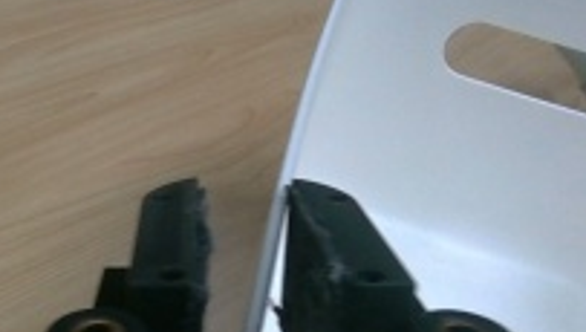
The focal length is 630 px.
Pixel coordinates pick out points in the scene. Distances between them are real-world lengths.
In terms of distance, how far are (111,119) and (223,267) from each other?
0.118 meters

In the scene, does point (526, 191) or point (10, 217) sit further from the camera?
point (526, 191)

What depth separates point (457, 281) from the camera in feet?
0.969

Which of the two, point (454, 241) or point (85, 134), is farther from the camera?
point (85, 134)

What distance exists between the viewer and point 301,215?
0.098 meters

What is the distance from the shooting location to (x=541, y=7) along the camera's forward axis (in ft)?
0.835

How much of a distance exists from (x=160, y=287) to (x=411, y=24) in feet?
0.691

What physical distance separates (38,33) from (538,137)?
296 millimetres

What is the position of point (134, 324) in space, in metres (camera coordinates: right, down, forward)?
(-0.018, 0.019, 0.070)

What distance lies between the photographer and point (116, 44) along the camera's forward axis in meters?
0.406

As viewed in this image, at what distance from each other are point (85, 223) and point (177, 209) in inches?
7.89

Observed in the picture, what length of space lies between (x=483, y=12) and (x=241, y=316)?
0.153 metres

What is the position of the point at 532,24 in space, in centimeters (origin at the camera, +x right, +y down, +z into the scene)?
(8.8, -5.2, 25.8)

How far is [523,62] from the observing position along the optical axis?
52.8 centimetres

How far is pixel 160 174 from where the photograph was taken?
0.322 meters

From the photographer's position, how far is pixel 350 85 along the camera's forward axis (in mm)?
275

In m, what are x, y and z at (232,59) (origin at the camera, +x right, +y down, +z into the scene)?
(-0.042, -0.071, 0.428)

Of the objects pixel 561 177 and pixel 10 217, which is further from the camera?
pixel 561 177

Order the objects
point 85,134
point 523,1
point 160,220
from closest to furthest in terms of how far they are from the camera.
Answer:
point 160,220
point 523,1
point 85,134

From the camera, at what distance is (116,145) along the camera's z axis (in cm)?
33.0

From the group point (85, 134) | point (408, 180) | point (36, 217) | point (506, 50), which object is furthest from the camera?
point (506, 50)

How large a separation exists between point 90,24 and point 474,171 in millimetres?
266

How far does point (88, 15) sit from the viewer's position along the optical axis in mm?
424
